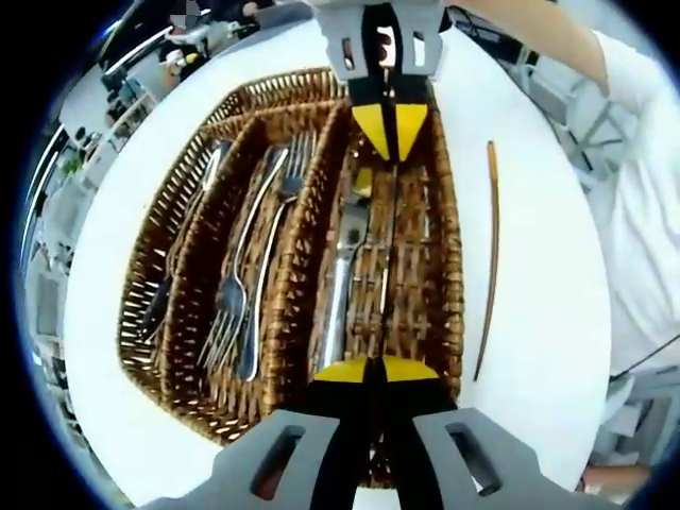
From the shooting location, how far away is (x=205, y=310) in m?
0.136

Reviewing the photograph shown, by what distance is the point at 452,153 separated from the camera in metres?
0.188

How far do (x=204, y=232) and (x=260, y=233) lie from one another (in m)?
0.045

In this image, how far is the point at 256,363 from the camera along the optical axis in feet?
0.421

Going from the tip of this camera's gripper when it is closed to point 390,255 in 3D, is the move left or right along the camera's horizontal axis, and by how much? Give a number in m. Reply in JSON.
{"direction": "right", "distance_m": 0.020}

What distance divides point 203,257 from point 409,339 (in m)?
0.154

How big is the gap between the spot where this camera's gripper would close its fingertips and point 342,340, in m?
0.014

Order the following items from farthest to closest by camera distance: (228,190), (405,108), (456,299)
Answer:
(228,190), (405,108), (456,299)

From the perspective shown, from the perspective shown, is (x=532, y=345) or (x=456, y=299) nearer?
(x=456, y=299)

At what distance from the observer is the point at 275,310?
100 mm

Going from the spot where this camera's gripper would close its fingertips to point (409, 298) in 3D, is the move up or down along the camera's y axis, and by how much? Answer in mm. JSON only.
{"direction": "up", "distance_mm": 28}

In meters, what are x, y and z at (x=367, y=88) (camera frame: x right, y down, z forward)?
(0.002, -0.109, 0.111)

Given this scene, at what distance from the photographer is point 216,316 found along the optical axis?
0.458ft

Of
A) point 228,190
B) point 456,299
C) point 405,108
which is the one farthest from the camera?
point 228,190

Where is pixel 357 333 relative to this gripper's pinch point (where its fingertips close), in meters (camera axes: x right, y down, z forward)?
(-0.002, -0.007, 0.010)

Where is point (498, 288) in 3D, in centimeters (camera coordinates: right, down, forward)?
(9.6, 1.8, 13.9)

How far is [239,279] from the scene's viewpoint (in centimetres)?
14.8

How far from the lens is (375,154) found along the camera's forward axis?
18.0 centimetres

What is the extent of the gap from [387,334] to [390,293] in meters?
0.026

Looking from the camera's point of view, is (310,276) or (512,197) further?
(512,197)

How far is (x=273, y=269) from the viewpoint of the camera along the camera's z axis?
5.89 inches

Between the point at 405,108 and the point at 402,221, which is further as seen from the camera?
the point at 402,221

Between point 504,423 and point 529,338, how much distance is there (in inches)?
2.56

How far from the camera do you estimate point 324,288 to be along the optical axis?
0.474 feet

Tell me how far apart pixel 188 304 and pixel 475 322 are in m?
0.196

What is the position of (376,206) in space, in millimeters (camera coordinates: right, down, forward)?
(9, -41, 162)

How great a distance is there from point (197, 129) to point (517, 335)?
356 mm
